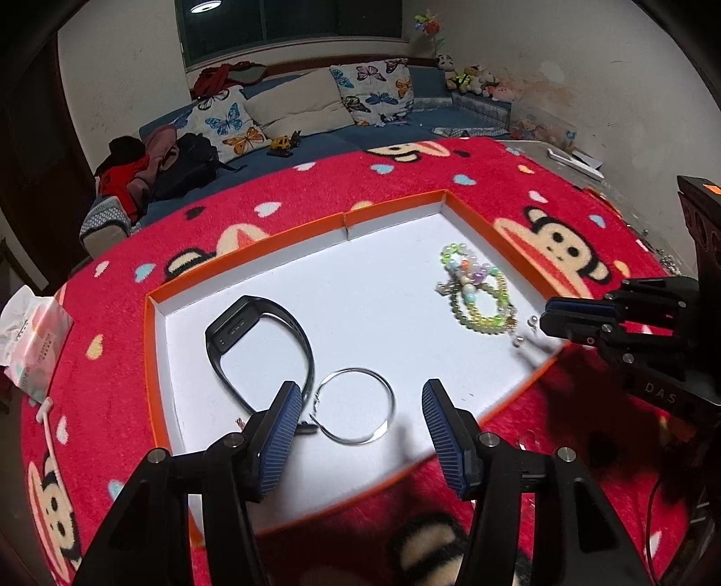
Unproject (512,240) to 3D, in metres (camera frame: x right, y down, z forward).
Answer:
(0.164, -0.079, 0.262)

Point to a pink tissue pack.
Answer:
(32, 343)

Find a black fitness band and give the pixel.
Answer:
(262, 343)

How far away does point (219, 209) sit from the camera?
0.296 meters

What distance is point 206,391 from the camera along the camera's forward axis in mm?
164

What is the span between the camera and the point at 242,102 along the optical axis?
110.0cm

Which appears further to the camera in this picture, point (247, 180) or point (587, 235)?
point (247, 180)

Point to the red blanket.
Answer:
(451, 167)

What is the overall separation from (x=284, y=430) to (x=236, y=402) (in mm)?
89

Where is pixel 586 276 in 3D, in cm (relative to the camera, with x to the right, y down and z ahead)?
(25.4, -4.2, 23.4)

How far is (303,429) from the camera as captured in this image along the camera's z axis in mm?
149

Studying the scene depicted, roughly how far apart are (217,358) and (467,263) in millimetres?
200

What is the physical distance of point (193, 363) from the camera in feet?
0.575

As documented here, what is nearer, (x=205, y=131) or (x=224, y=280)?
(x=224, y=280)

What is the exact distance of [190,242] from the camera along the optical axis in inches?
10.30

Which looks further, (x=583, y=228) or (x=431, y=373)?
(x=583, y=228)

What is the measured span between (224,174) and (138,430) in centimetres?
125.7

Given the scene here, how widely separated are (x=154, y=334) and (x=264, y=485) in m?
0.169

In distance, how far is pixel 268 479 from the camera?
0.229ft

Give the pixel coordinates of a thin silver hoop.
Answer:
(356, 406)

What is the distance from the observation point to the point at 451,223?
0.269 meters
